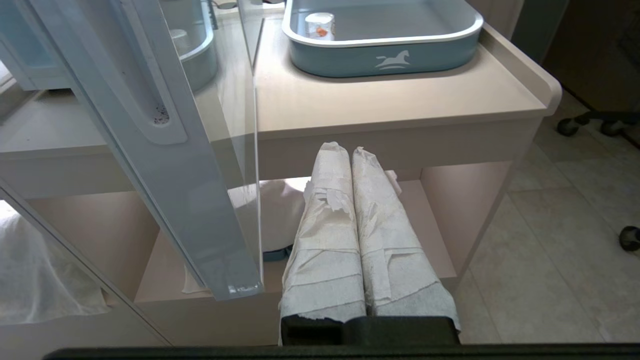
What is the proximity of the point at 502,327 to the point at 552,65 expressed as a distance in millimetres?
1826

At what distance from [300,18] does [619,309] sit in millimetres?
1403

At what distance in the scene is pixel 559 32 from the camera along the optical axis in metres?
1.980

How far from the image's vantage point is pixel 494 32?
1.874ft

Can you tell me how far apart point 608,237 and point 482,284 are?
23.42 inches

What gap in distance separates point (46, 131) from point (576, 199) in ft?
6.000

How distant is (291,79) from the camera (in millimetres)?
542

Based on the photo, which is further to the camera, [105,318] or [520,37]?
[520,37]

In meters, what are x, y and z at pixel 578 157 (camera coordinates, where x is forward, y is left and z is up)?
(1.617, -1.290, 0.115)

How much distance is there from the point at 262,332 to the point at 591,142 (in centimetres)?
186.8

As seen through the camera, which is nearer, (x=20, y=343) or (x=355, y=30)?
(x=355, y=30)

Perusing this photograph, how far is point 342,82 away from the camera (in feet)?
1.730

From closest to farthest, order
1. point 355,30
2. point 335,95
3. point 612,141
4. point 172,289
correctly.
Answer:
point 335,95, point 355,30, point 172,289, point 612,141

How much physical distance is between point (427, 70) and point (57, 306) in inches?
38.93

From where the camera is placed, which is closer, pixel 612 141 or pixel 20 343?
pixel 20 343

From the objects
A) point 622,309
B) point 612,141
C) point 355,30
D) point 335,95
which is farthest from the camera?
point 612,141

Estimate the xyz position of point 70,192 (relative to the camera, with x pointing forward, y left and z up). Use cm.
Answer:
(52.3, 40.4, -1.9)

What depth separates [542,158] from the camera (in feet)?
5.344

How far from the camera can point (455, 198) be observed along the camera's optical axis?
776 mm

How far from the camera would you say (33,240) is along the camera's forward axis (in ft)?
2.433

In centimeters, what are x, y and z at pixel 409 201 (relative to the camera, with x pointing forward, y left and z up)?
(97.7, -26.6, -6.1)

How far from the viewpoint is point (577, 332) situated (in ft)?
3.522

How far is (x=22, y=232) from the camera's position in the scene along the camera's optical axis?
2.419 feet
